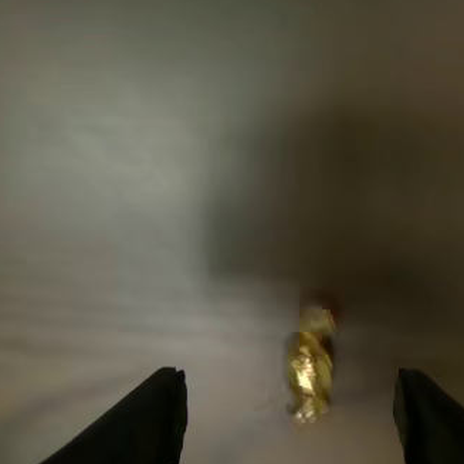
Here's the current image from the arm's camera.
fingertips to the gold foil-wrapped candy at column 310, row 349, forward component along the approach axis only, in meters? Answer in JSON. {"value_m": 0.070}
